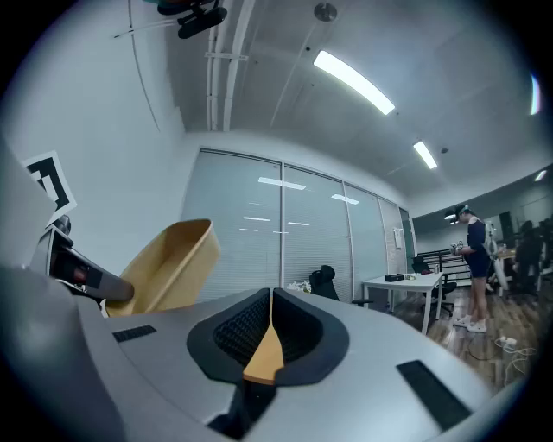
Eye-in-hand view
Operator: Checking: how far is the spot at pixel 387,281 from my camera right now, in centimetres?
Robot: The spot at pixel 387,281 sits about 138.1cm away.
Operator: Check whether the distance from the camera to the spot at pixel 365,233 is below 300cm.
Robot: Yes.
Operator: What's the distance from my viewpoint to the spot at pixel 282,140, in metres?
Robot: I'd estimate 1.754m.
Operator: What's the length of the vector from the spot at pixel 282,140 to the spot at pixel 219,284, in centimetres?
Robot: They're about 203.3cm apart.
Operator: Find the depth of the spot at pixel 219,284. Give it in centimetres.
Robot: Roughly 112.2cm from the viewpoint.
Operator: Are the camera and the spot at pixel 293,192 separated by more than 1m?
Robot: Yes.
